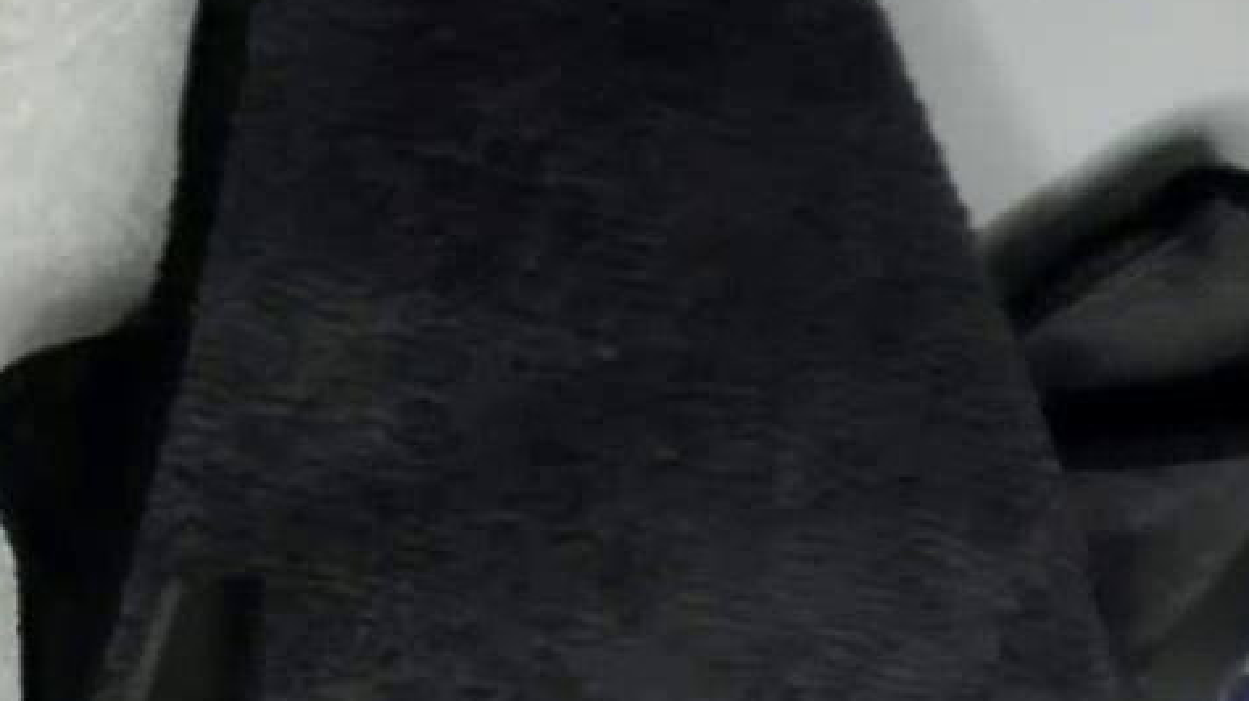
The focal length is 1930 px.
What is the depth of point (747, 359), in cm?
22.5
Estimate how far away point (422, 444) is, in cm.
22.2
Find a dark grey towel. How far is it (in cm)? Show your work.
Location: (562, 380)
Endpoints: (29, 649), (993, 300)
Apparent size = √((993 − 29)² + (649 − 300)²) = 1025 px
Actual size ≈ 12.5 cm
Depth = focal length × actual size ÷ apparent size = 1930 × 12.5 ÷ 1025 = 23.5 cm
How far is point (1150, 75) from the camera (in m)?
0.26
